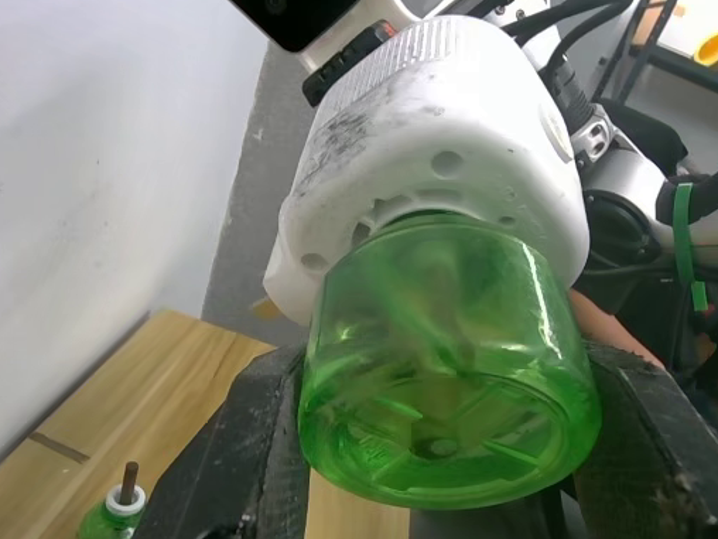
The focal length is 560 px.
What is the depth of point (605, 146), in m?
0.313
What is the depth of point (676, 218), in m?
0.303
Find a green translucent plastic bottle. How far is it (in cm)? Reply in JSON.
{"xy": [450, 391], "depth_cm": 7.4}
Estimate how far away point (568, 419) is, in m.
0.076
